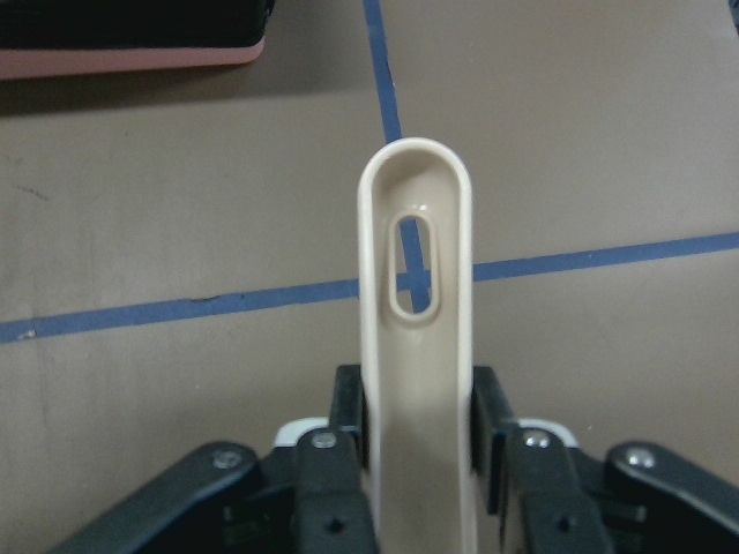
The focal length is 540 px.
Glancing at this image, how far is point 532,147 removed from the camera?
0.304 m

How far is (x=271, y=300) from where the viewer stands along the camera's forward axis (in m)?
0.272

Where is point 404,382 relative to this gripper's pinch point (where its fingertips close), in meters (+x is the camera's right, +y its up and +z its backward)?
(-0.004, 0.006, -0.002)

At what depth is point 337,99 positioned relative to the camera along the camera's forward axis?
0.293 meters

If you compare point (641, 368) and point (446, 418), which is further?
point (641, 368)

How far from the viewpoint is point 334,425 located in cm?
11.8

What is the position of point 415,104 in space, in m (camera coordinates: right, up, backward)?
(0.020, 0.094, -0.298)

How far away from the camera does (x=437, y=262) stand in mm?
164

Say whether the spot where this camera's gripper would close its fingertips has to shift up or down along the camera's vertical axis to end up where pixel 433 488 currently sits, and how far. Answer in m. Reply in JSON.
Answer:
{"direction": "down", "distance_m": 0.023}

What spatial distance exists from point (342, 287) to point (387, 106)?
103mm

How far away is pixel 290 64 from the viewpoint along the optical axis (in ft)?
0.959

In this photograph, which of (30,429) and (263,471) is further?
(30,429)

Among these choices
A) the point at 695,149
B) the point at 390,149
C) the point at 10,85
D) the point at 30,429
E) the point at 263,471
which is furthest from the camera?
the point at 695,149

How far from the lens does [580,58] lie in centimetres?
31.7

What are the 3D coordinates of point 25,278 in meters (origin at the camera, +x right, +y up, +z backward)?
(-0.169, -0.002, -0.258)

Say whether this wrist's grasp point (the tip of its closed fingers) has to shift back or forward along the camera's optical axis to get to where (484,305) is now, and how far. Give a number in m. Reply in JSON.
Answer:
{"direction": "forward", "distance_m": 0.127}

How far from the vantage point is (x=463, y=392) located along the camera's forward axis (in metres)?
0.144

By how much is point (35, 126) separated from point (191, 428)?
170 mm

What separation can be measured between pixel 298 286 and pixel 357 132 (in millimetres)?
90

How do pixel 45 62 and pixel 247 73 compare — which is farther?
pixel 247 73

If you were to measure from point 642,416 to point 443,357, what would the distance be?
0.186 metres

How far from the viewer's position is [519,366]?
0.284 m

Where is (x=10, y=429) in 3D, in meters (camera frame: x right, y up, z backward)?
(-0.169, -0.071, -0.247)

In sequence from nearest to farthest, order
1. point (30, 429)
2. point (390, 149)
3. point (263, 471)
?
point (263, 471) → point (390, 149) → point (30, 429)

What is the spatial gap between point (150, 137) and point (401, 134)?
13.0cm

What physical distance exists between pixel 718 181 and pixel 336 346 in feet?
0.795

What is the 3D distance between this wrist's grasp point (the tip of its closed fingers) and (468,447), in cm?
2.0
